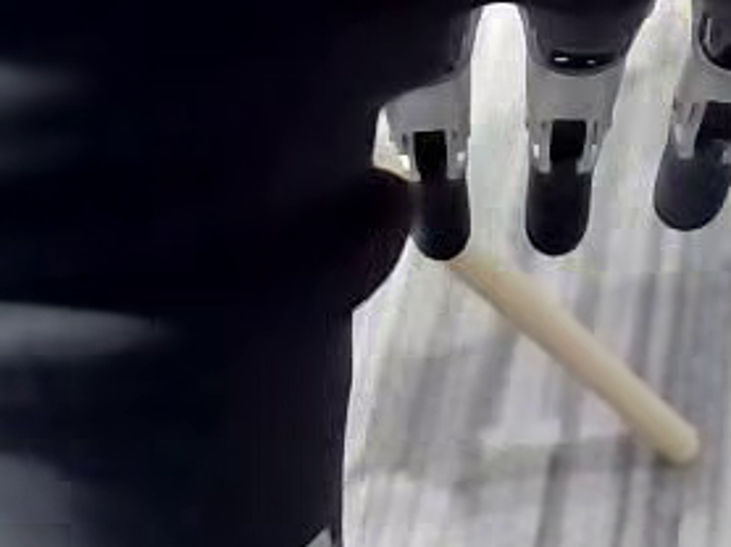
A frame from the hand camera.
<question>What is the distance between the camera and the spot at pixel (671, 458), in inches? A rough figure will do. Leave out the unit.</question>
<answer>19</answer>
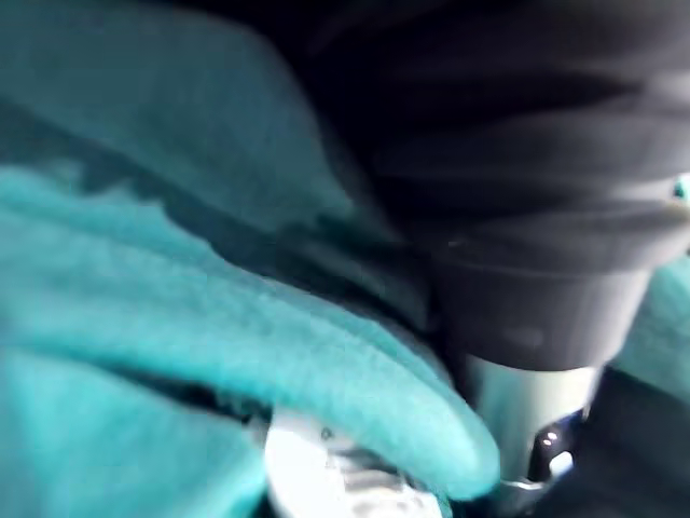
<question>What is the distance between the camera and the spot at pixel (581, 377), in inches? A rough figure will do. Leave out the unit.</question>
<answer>6</answer>
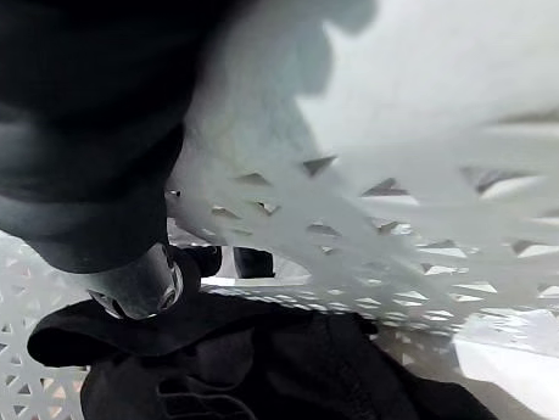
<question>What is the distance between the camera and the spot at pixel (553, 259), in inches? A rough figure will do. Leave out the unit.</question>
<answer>3</answer>
